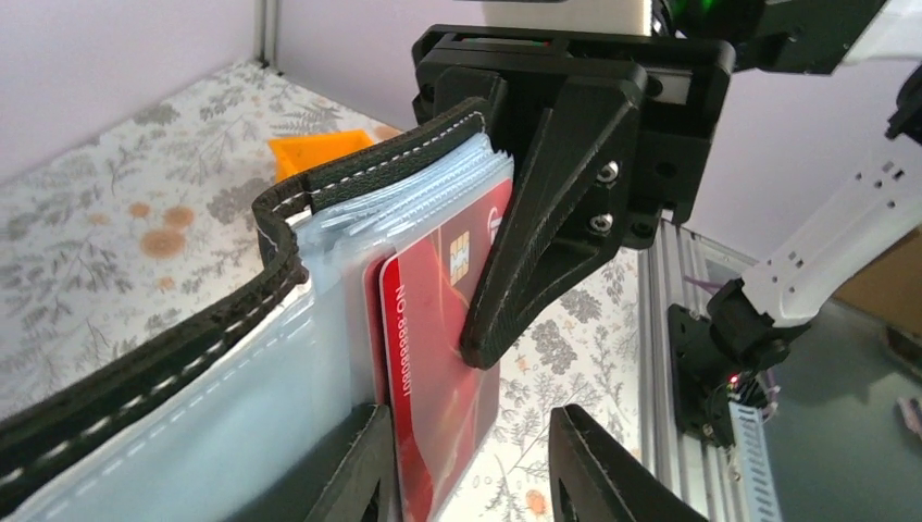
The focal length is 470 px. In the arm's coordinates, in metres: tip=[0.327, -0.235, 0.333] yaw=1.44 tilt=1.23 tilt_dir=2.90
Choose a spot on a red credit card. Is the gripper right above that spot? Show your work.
Red credit card: pixel (443, 392)
Spot straight below the gripper: (436, 479)
Offset right in the picture: about -0.003 m
Offset up in the picture: about 0.015 m
Picture right, in the arm's axes = (cos(yaw), sin(yaw)) = (cos(1.44), sin(1.44)) = (0.130, 0.991)
Picture up, in the arm's axes = (-sin(yaw), cos(yaw)) = (-0.991, 0.130)
Move = offset right * picture right + offset up * picture up = -0.003 * (0.130, 0.991) + 0.015 * (-0.991, 0.130) = (-0.015, -0.001) m
New position = tip + move = (0.327, -0.235) + (-0.015, -0.001) = (0.312, -0.236) m
Length of the move = sqrt((-0.015)^2 + (-0.001)^2) = 0.015 m
Lined up (within 0.02 m)? 0.015 < 0.02, so yes
